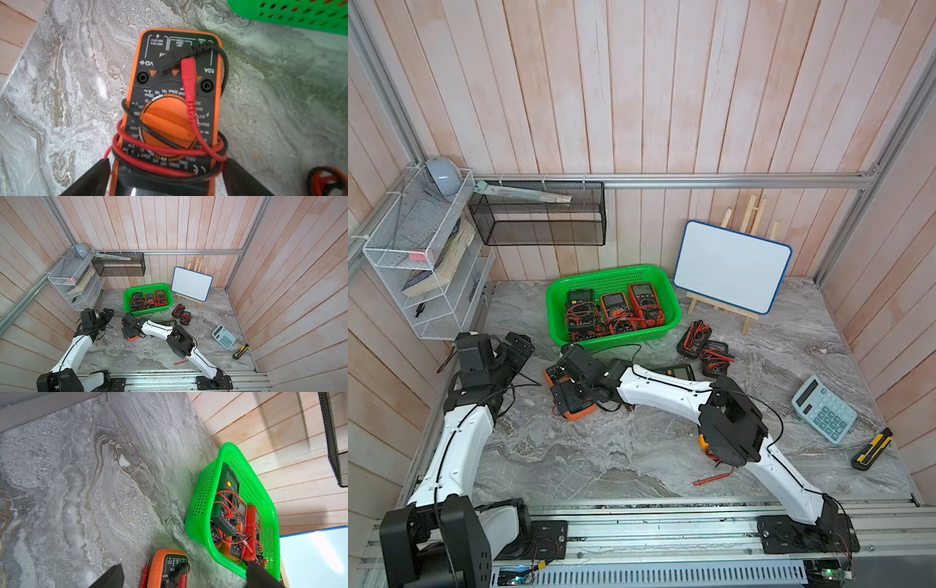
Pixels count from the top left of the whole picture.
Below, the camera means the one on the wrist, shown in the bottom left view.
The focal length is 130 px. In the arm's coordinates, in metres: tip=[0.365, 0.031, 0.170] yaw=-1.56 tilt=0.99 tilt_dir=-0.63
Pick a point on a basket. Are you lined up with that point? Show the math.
Basket: pixel (201, 495)
Where the gripper would land if lowered straight down: (117, 549)
Gap right in the picture ≈ 0.137 m
Gap up in the picture ≈ 0.094 m
Picture right, in the arm's axes = (cos(yaw), sin(yaw)) = (cos(-1.56), sin(-1.56)) = (0.011, -1.000)
Picture up, in the arm's axes = (-sin(yaw), cos(yaw)) = (1.000, 0.011)
Move = gap right × picture right + gap up × picture up = 0.137 × (0.011, -1.000) + 0.094 × (1.000, 0.011) = (0.096, -0.136) m
New position = tip + move = (0.365, 0.031) + (0.096, -0.136) = (0.461, -0.105) m
Length of the move = √(0.096² + (-0.136)²) = 0.166 m
Lined up (within 0.02 m)? 0.166 ≥ 0.02, so no
